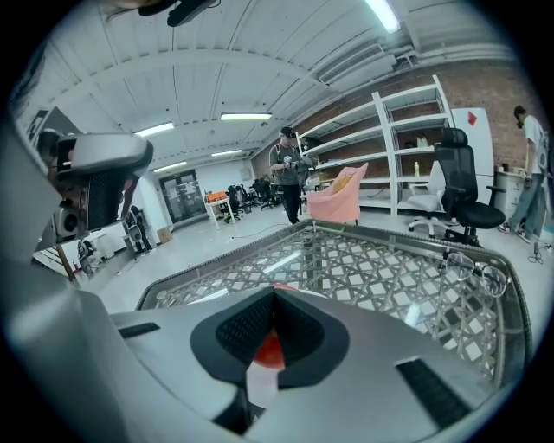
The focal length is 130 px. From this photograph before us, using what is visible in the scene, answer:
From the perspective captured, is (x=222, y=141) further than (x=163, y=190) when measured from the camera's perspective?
No

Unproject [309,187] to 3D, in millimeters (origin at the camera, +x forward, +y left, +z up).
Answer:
(2634, -641, 687)

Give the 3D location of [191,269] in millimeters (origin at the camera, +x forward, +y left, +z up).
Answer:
(292, 227, -129)

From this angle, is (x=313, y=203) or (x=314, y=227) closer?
(x=314, y=227)

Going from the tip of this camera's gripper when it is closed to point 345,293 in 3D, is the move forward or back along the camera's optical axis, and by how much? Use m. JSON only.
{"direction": "forward", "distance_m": 0.062}

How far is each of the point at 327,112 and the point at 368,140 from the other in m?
1.16

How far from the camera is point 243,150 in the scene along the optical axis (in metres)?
4.43

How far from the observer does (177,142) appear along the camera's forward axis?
2571mm

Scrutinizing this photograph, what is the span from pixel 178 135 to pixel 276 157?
2.71m

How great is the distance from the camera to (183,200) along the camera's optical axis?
456.9 centimetres

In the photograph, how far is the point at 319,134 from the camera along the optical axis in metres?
2.52

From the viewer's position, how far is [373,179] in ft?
5.77

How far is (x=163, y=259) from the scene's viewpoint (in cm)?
205.0

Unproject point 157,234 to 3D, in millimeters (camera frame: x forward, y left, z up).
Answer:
(2981, 3510, -404)

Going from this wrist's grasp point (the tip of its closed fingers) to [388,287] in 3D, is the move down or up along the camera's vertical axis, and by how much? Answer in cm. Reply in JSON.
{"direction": "down", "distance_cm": 4.7}

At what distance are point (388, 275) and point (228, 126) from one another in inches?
154.61

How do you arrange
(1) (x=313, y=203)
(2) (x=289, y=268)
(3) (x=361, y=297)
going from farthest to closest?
(1) (x=313, y=203) > (2) (x=289, y=268) > (3) (x=361, y=297)

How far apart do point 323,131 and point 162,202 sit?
593.8 centimetres

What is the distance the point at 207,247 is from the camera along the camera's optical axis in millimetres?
2147

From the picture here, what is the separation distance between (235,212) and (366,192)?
142.79 inches

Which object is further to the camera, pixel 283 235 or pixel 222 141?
pixel 222 141

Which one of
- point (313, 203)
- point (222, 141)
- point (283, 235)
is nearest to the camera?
point (283, 235)

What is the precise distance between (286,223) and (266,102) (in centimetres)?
260.8

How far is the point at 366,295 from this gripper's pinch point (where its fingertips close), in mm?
152

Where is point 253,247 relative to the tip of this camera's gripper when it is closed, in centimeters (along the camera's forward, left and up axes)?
(25.4, 6.5, -2.3)

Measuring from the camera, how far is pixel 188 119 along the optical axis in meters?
1.94

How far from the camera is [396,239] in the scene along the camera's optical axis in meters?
0.23
